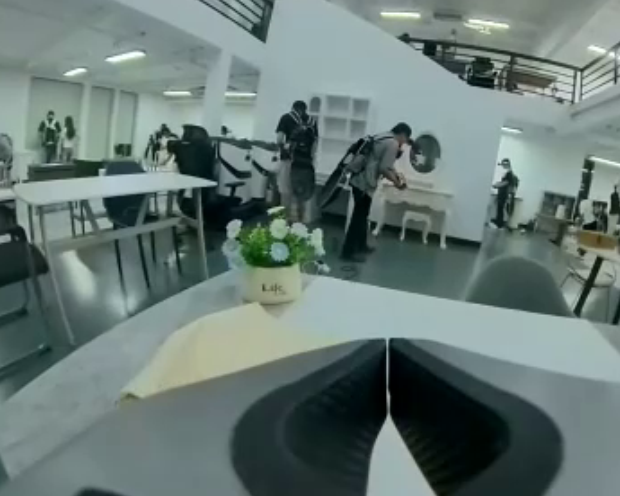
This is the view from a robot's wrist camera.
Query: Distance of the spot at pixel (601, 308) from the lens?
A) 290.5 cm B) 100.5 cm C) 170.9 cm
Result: C
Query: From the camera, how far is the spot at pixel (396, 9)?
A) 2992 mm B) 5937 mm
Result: B
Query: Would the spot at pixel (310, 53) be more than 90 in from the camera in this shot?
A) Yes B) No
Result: A
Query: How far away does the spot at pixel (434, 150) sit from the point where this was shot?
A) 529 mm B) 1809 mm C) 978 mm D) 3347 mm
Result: D
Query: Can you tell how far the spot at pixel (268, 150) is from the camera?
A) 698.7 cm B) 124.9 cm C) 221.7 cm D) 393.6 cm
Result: D
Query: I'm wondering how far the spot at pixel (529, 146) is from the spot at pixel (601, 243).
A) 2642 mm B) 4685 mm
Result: B
